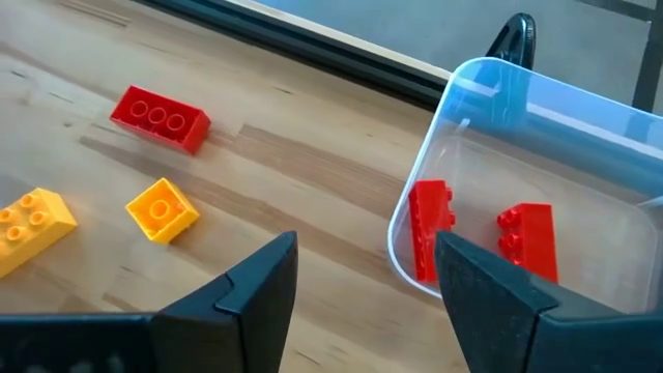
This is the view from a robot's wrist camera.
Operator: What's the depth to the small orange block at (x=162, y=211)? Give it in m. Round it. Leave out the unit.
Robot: 0.23
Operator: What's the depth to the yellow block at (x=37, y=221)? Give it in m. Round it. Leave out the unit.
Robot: 0.23
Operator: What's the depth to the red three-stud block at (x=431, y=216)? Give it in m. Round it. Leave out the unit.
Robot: 0.22
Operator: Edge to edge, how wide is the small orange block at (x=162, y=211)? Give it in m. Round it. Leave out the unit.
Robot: 0.03
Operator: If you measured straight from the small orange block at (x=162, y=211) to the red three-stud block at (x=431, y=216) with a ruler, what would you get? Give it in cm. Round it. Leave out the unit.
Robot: 18
